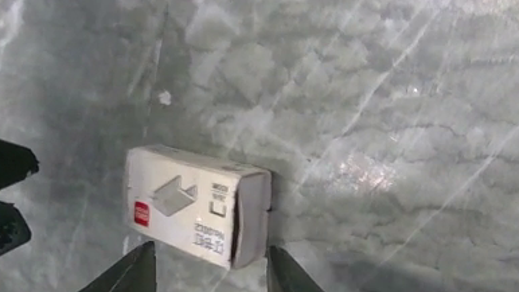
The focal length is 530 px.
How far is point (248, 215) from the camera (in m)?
0.17
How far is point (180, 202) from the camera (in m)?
0.18
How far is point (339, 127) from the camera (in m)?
0.15
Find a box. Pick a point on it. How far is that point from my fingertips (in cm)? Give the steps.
Where the fingertips would meet: at (209, 259), depth ≈ 14.9 cm
Box: at (199, 203), depth ≈ 17.2 cm
Ahead = object depth - fingertip depth = 17.2 - 14.9 = 2.3 cm
Right of the fingertips ≈ -0.4 cm
Down from the fingertips ≈ -1.5 cm
Total distance = √(ahead² + right² + down²) = √(2.3² + (-0.4)² + (-1.5)²) = 2.8 cm
